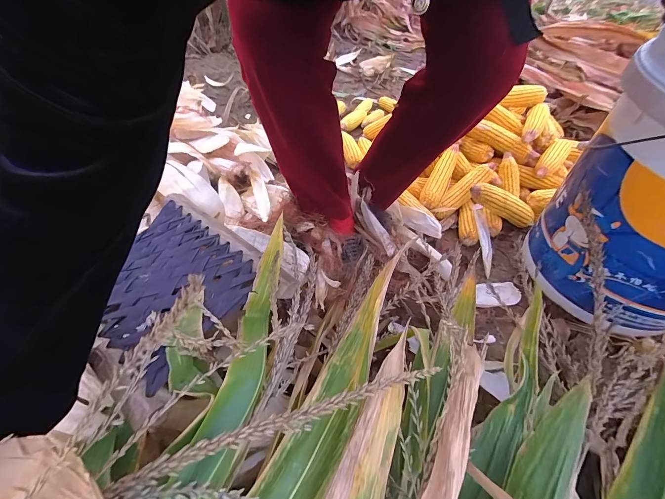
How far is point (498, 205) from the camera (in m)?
0.696
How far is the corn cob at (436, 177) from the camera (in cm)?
77.5
